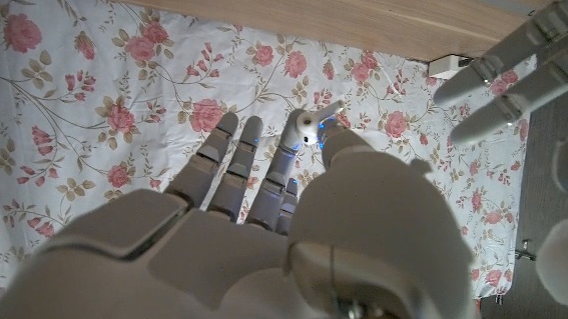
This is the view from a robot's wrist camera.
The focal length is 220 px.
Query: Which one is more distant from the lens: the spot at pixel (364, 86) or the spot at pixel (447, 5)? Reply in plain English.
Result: The spot at pixel (364, 86), by depth.
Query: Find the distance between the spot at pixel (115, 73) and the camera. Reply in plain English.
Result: About 50.6 cm.
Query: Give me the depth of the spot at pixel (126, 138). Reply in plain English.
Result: Somewhere near 52.6 cm.
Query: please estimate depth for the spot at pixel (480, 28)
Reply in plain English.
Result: It's about 58.1 cm away.
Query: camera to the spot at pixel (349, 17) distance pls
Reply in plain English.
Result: 53.1 cm.
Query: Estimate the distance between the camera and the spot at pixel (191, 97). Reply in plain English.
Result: That's 55.5 cm.
